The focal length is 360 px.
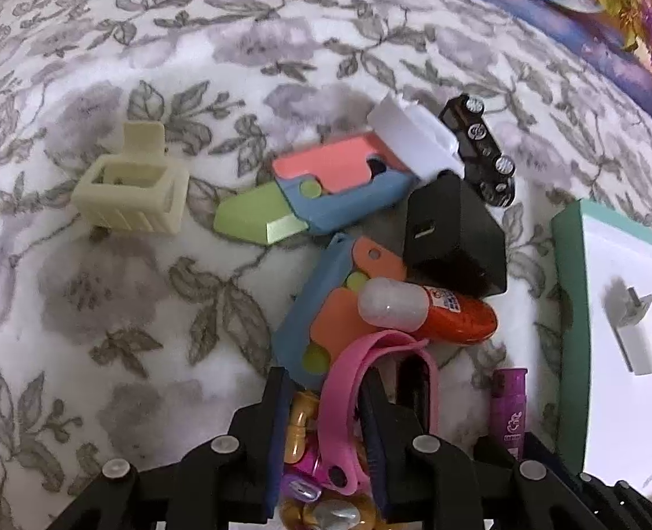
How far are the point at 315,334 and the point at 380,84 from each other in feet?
0.580

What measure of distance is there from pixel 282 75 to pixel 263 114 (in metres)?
0.040

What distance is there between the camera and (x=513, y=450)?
0.462 feet

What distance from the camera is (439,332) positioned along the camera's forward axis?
0.456ft

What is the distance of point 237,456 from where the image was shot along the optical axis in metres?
0.070

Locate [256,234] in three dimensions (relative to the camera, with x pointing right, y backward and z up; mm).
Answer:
(-32, -162, 14)

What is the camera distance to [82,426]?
0.127 metres

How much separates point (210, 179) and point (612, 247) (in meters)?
0.287

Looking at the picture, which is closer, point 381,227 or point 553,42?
point 381,227

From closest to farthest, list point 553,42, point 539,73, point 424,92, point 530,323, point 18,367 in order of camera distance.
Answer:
point 18,367, point 530,323, point 424,92, point 539,73, point 553,42

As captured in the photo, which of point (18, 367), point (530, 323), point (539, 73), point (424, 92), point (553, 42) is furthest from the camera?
point (553, 42)

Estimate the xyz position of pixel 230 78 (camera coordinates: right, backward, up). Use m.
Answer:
(-0.062, -0.205, 0.123)

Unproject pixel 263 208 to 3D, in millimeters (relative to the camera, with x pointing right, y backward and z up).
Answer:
(-29, -162, 26)

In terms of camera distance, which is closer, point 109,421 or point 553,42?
point 109,421

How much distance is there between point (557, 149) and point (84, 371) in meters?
0.352

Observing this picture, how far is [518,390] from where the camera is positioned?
15.1 centimetres

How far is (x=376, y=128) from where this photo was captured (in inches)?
6.50

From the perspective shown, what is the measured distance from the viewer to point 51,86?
0.185m

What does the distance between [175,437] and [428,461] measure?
11.7 centimetres

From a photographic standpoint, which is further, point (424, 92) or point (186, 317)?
point (424, 92)

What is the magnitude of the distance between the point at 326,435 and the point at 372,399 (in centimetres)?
2.1

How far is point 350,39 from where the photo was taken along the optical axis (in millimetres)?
234

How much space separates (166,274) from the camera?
0.159 m
